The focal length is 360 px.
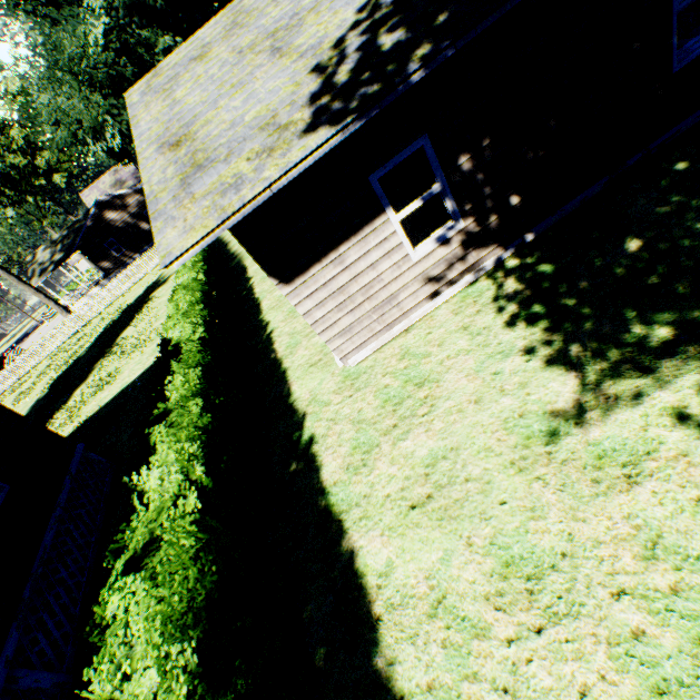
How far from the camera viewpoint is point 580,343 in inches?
183

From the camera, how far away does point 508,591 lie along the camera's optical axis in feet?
11.1

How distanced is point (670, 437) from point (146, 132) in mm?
8472

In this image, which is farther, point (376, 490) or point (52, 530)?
point (52, 530)

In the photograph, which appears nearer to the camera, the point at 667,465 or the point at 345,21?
the point at 667,465

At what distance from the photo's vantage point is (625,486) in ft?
11.2

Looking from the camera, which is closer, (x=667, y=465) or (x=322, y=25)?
(x=667, y=465)

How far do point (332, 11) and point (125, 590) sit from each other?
302 inches

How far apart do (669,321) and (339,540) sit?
15.9 ft

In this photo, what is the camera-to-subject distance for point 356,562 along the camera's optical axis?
14.2ft

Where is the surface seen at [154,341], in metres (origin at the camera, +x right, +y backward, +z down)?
(-8.63, -15.75, -0.37)

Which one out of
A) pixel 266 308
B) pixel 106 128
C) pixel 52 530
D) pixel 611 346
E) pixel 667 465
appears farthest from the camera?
pixel 106 128

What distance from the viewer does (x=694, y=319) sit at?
4.06 m

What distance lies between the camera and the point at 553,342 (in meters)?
4.87

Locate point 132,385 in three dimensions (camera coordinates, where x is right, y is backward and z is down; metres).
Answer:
(-8.06, -13.28, 1.34)

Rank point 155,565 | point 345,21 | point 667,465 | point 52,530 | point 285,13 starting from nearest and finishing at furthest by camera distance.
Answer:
1. point 667,465
2. point 155,565
3. point 345,21
4. point 285,13
5. point 52,530

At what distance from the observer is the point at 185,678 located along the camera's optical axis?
106 inches

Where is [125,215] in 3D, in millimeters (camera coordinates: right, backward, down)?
(-22467, -35699, -13424)

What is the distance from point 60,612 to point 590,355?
9.25 metres

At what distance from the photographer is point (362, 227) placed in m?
5.57

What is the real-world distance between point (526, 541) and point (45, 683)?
707 centimetres

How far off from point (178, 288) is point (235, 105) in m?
7.72

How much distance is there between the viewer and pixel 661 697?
2.52 m
